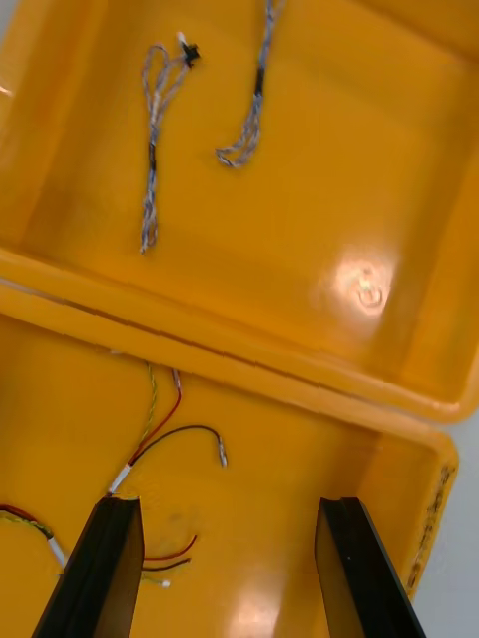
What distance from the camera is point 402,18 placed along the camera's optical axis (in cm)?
30.3

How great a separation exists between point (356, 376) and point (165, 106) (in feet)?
0.75

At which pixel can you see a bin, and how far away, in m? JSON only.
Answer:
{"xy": [289, 479], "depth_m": 0.308}

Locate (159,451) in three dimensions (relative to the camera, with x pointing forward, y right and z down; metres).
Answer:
(0.289, -0.053, 0.097)

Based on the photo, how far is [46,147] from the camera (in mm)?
259

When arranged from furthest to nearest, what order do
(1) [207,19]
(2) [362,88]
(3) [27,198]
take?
(2) [362,88] → (1) [207,19] → (3) [27,198]

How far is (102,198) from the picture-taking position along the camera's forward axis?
0.900ft

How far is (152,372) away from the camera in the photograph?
0.29 metres

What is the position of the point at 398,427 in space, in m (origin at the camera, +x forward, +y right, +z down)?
(0.254, 0.109, 0.070)

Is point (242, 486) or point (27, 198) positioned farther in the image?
point (242, 486)

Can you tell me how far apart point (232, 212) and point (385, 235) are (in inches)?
4.95

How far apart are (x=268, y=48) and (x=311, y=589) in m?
0.42

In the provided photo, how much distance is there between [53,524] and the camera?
27.7 cm

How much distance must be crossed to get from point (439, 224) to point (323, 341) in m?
0.14

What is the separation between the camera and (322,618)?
12.44 inches

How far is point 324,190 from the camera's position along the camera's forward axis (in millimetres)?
303

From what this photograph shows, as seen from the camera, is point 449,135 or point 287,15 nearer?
point 287,15

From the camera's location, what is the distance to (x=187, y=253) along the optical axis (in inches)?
11.26
